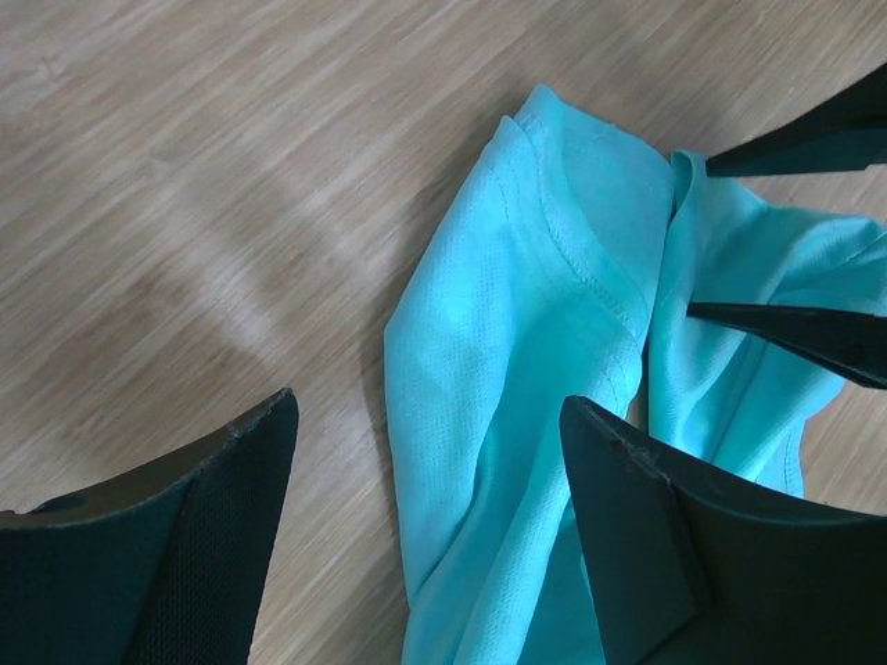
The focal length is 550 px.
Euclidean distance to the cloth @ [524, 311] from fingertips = 6.7 centimetres
